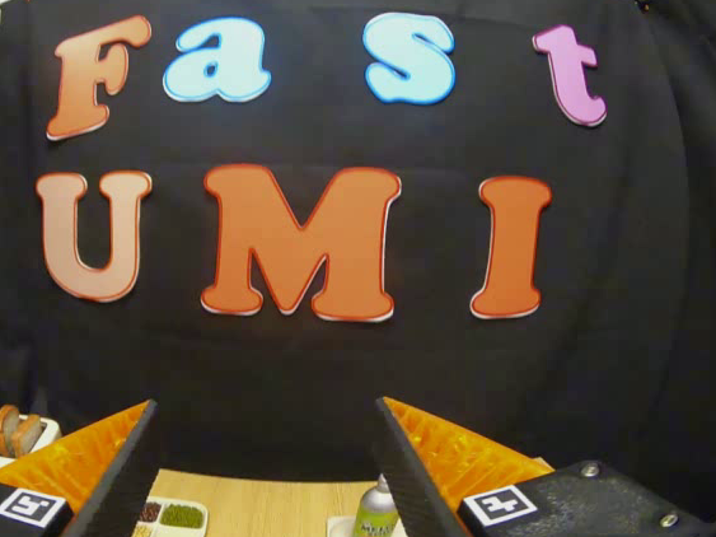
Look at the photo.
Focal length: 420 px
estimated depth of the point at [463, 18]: 28.5 in.
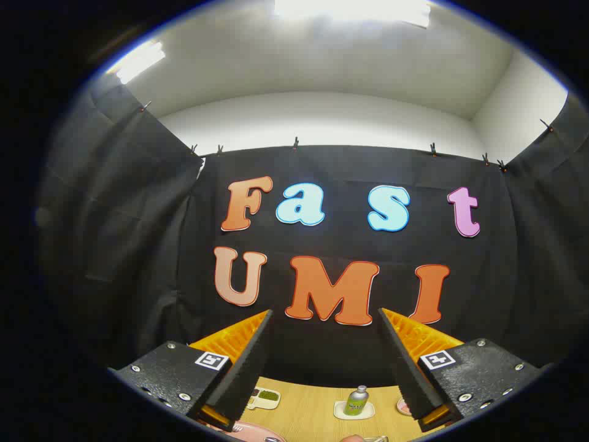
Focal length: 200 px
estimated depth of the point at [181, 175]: 45.9 in.
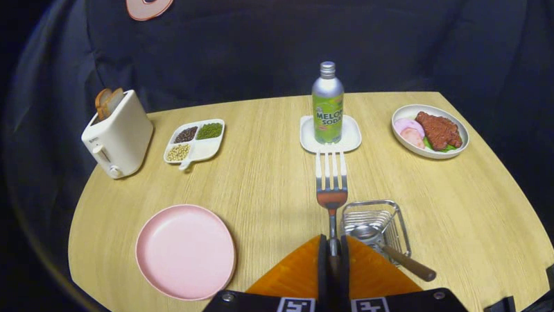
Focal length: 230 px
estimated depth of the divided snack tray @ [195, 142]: 21.9 in.
